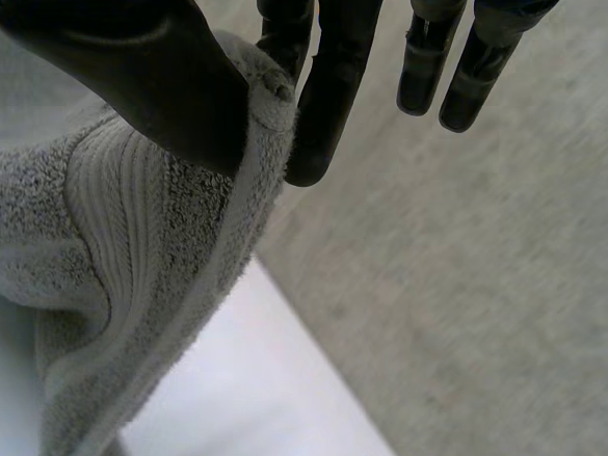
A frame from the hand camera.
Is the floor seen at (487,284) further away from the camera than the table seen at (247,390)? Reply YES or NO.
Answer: YES
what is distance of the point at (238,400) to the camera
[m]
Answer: 0.498 m
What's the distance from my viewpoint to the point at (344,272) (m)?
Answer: 0.735 m
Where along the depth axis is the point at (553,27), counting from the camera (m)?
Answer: 0.607 m
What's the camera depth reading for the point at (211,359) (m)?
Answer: 0.515 m
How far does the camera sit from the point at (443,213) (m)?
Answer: 0.664 m
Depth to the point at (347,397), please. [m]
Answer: 0.694 m
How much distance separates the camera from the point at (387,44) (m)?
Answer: 0.724 m
